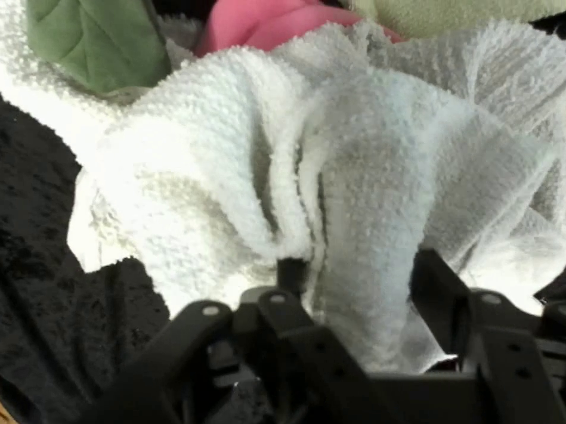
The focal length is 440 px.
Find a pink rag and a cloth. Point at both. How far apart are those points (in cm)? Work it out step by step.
Pink rag: at (259, 24), depth ~ 21.6 cm
Cloth: at (415, 18), depth ~ 19.2 cm
Difference in the image plane ~ 7.0 cm
Depth difference = 21.6 - 19.2 = 2.4 cm
Total distance = sqrt(difference in the image plane**2 + depth difference**2) = sqrt(7.0**2 + 2.4**2) = 7.4 cm
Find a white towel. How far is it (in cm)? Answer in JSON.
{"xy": [336, 151], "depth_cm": 13.4}
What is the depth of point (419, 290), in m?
0.157
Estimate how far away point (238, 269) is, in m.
0.141
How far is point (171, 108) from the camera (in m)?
0.131
